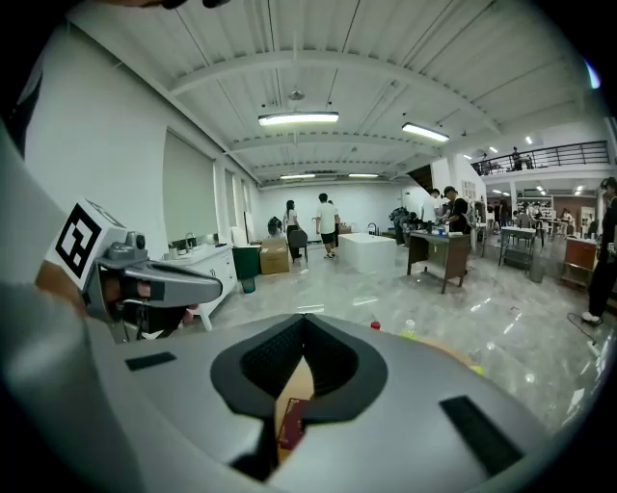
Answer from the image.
Please determine how far apart the surface at (x=340, y=185) and the surface at (x=219, y=148) are. Report lengths in centimetres. Tell me briefly.
Answer: Around 387 cm, point to point.
What's the range from the camera to the surface at (x=277, y=290) (centimetres)? Tell me briefly.
Answer: 214 cm, roughly.
Of the surface at (x=219, y=148) and the surface at (x=362, y=196), which has the smaller depth? Answer in a sentence.
Answer: The closer one is the surface at (x=219, y=148).
What is the depth value of the surface at (x=304, y=158) (centimetres)? Tell me briefly.
Answer: 393 cm.
